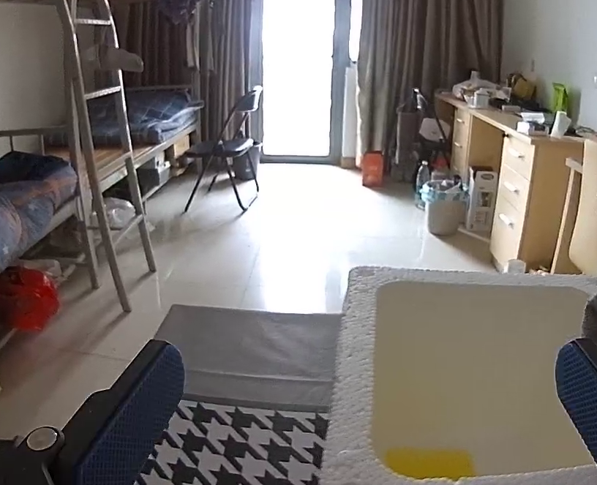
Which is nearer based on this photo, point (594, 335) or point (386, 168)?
point (594, 335)

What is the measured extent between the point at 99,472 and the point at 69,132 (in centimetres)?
194.3

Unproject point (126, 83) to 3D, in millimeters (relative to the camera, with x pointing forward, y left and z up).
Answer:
(3615, 1560, 1361)

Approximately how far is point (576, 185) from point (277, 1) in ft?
10.011

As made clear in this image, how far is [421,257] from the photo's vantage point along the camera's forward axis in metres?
2.340

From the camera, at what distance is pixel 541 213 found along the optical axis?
1.723 m

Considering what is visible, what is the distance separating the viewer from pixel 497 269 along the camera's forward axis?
2141 mm

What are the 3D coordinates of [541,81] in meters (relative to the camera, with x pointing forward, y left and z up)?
(2.547, -1.598, 1.070)

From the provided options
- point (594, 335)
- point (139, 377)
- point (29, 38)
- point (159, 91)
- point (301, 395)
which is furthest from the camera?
point (159, 91)

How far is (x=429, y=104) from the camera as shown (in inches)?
132.75

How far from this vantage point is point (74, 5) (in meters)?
1.497

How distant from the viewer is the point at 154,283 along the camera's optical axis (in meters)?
2.051

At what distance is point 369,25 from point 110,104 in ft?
7.073

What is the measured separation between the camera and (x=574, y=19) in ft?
6.662

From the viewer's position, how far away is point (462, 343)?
27.0 cm

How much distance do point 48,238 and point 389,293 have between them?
7.635 ft

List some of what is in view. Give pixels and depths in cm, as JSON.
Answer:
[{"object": "desk", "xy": [231, 440], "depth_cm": 34.9}]

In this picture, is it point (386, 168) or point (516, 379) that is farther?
point (386, 168)
